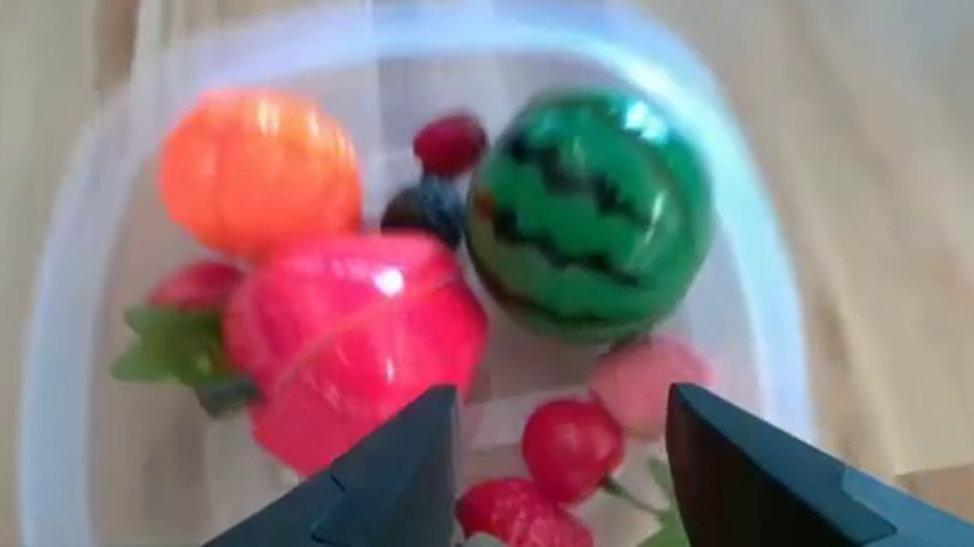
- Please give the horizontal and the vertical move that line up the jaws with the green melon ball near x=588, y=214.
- 0.007 meters to the right, then 0.023 meters up.
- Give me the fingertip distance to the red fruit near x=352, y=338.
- 0.052 meters.
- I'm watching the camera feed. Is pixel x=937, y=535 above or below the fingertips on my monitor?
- Below.
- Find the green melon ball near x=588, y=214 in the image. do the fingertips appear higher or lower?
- Lower.
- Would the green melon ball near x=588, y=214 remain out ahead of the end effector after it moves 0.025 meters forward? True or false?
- True.
